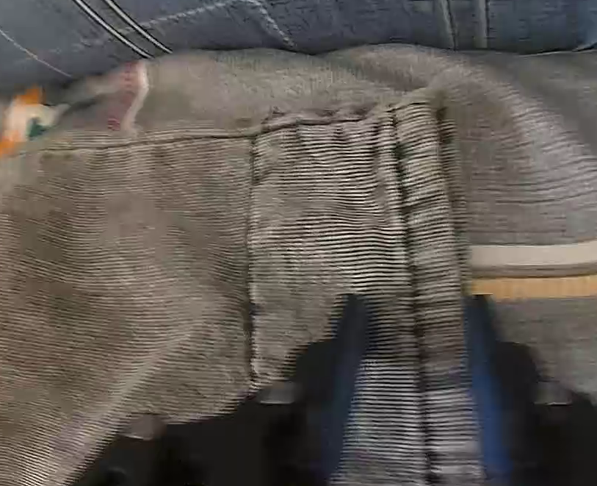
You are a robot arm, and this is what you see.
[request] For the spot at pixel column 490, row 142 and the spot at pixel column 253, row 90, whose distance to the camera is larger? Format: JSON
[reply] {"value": "spot at pixel column 253, row 90"}
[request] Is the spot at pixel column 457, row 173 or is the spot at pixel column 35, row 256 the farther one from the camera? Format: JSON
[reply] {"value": "spot at pixel column 35, row 256"}
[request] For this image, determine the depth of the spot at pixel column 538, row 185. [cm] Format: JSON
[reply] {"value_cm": 12.2}
